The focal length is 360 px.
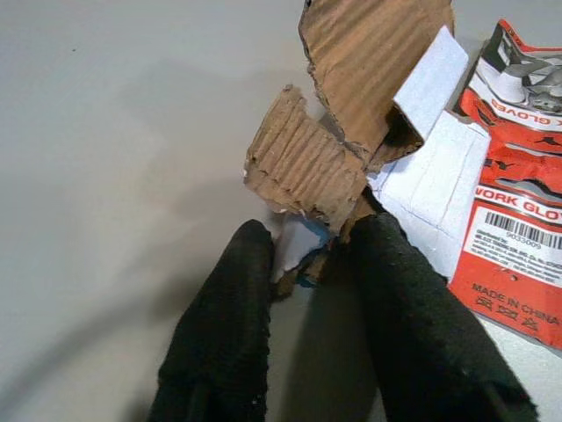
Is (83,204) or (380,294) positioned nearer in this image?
(380,294)

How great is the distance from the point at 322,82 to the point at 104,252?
3.21 inches

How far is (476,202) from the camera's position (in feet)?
0.389

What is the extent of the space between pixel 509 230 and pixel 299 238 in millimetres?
69

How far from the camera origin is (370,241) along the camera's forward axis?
0.081 m

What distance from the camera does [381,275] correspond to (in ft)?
0.229

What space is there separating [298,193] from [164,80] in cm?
10.8

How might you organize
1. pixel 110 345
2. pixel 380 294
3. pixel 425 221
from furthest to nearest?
1. pixel 425 221
2. pixel 110 345
3. pixel 380 294

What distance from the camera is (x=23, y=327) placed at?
0.307 ft

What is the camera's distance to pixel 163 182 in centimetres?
12.2

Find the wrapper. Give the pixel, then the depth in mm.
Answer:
[518, 237], 110 mm

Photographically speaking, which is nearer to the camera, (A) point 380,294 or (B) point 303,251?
(A) point 380,294

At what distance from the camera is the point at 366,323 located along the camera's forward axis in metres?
0.072

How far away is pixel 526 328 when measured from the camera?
0.093 m

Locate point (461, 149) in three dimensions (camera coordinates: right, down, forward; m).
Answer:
(0.066, -0.022, 0.131)

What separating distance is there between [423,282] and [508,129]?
0.108 meters

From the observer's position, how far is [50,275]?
10.2cm

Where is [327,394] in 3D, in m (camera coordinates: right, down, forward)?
(0.010, 0.043, 0.082)
